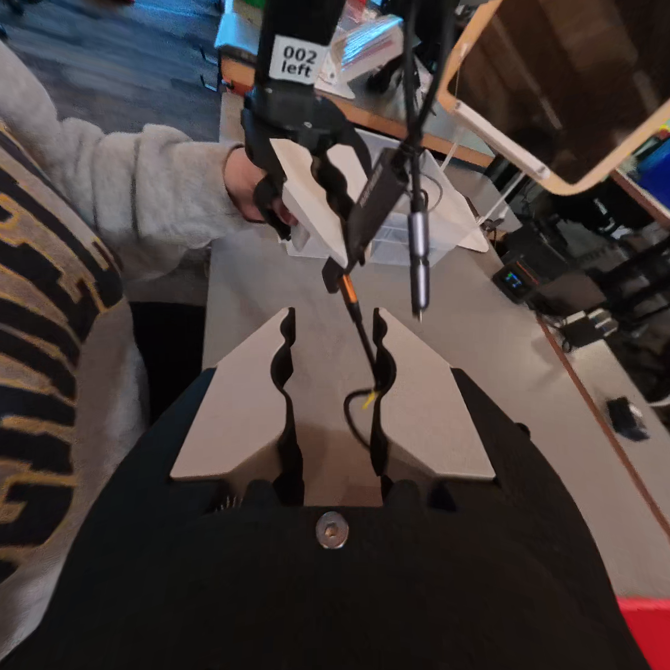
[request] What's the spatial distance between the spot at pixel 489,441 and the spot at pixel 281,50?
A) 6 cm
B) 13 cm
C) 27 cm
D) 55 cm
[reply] C
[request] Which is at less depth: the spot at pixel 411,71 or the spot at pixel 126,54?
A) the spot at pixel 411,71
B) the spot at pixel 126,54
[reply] A
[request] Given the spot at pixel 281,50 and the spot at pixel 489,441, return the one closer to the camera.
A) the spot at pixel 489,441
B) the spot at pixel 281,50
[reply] A
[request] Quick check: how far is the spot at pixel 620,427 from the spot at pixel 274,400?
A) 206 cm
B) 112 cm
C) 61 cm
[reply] C
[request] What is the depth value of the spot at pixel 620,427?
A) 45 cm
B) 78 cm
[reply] A
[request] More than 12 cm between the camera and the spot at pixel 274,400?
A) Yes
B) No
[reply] B
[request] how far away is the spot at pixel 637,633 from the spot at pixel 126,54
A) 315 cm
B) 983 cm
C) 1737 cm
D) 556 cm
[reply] A
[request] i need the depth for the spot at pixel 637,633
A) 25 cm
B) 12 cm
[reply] A
